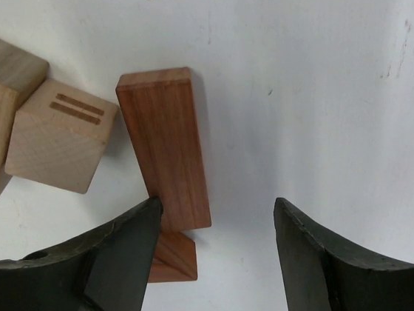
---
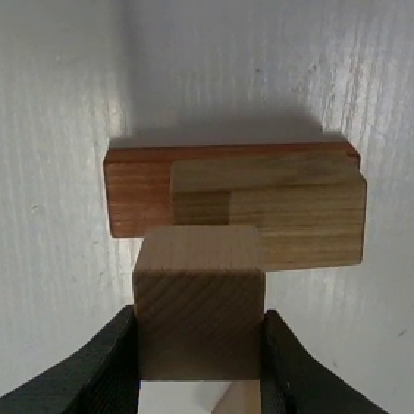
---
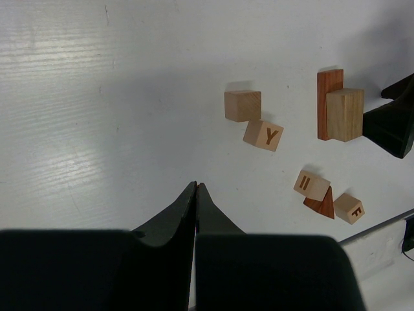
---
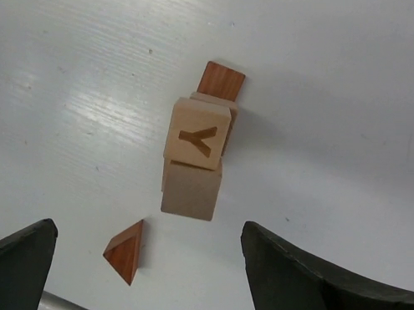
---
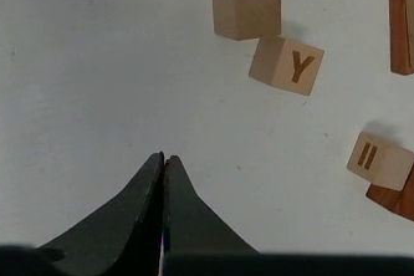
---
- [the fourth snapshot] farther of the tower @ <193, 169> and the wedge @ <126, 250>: the wedge
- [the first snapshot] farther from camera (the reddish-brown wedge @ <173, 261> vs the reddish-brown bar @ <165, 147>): the reddish-brown wedge
